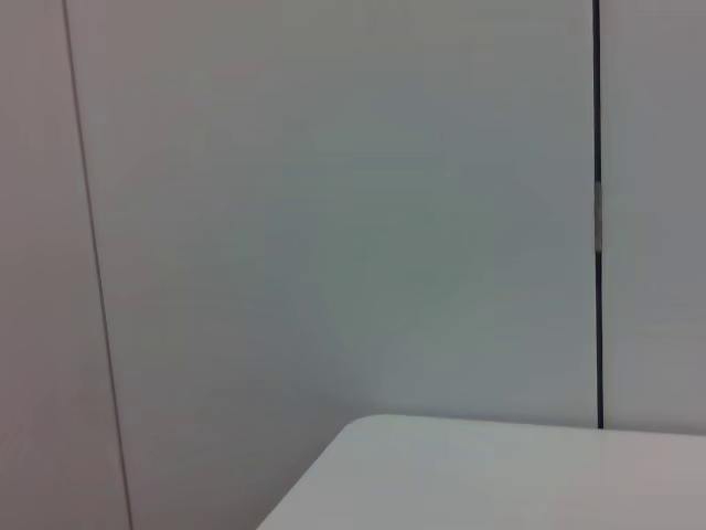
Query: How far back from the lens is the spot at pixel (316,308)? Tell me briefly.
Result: The depth of the spot at pixel (316,308) is 0.527 meters.
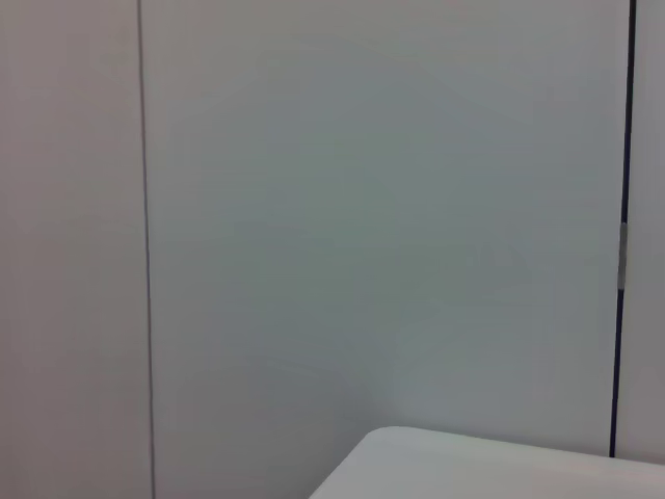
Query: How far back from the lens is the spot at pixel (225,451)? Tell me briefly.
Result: The depth of the spot at pixel (225,451) is 0.595 meters.
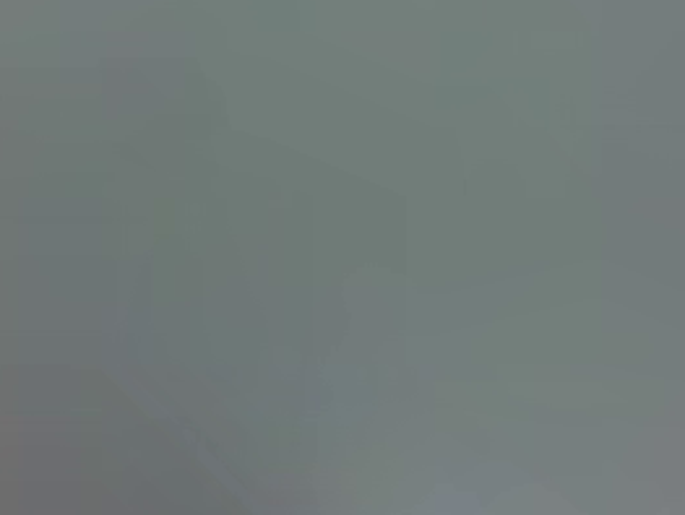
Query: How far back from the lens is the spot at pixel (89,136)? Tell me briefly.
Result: The depth of the spot at pixel (89,136) is 0.528 meters.
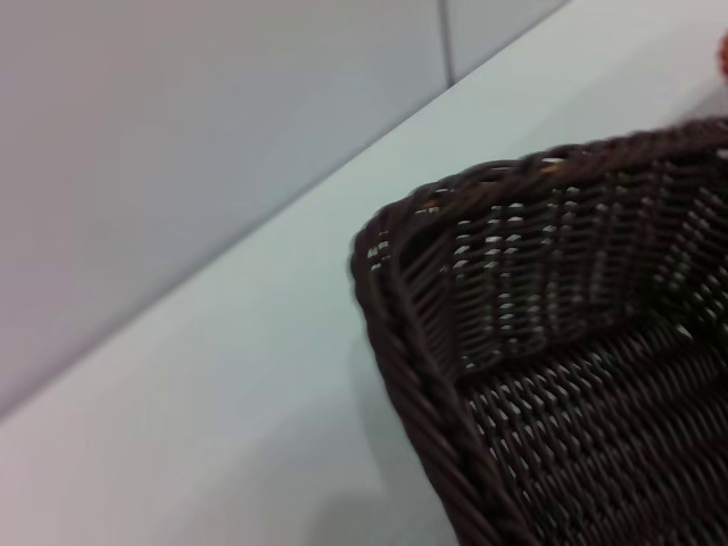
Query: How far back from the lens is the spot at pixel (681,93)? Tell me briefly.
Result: The depth of the spot at pixel (681,93) is 0.442 meters.
